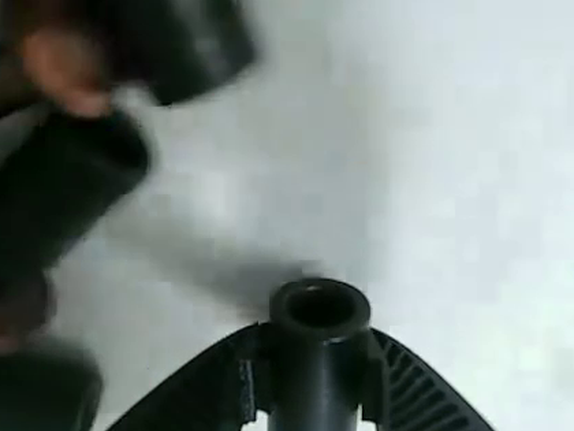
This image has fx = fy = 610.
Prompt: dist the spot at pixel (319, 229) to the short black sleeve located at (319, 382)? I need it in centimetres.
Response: Approx. 2.9 cm

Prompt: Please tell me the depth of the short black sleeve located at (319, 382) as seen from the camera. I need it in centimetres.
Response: Approx. 11.3 cm

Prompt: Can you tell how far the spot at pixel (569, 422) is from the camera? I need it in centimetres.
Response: Approx. 13.2 cm

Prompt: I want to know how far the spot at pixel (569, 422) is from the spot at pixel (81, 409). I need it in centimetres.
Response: Approx. 10.7 cm

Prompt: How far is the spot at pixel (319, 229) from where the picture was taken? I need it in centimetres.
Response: Approx. 11.3 cm

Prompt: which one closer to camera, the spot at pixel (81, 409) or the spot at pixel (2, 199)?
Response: The spot at pixel (2, 199)

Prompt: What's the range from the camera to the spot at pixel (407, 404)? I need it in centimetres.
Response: Approx. 10.3 cm

